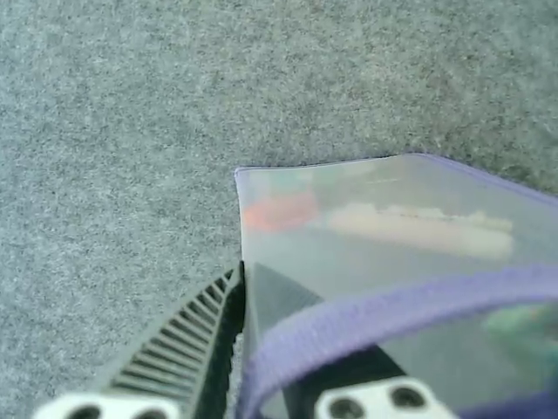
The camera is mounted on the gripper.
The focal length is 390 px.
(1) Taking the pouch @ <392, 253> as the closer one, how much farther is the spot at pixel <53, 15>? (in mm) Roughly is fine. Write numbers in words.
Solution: forty-one millimetres
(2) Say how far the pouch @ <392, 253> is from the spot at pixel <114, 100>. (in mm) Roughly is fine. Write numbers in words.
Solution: two hundred twenty-four millimetres
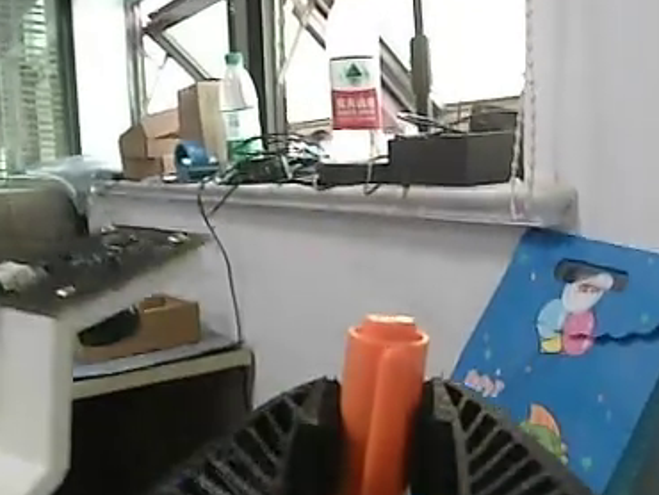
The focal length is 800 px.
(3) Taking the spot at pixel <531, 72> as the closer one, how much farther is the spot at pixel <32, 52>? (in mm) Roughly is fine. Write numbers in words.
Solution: one thousand eight hundred eighty-six millimetres
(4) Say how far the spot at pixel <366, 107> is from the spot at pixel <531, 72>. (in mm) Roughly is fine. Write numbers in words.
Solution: three hundred fifty-nine millimetres
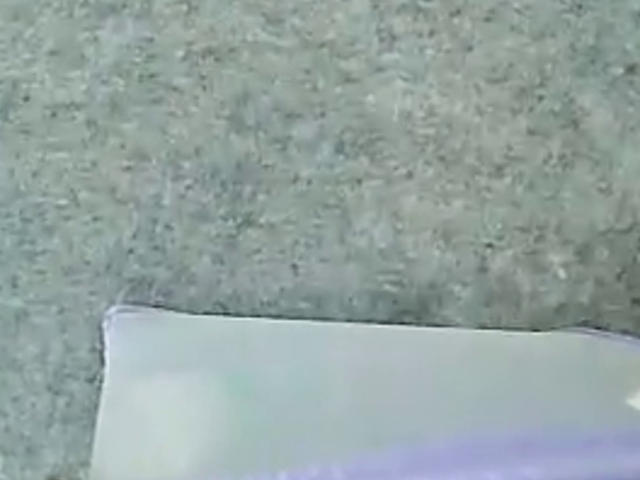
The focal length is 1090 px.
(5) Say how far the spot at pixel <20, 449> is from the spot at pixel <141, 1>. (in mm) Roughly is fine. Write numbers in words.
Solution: one hundred forty-two millimetres
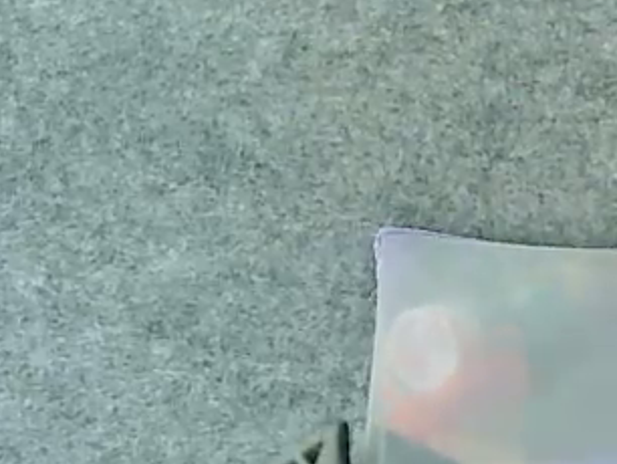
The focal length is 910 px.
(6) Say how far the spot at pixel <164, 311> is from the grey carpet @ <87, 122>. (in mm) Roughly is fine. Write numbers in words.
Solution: seventy-two millimetres
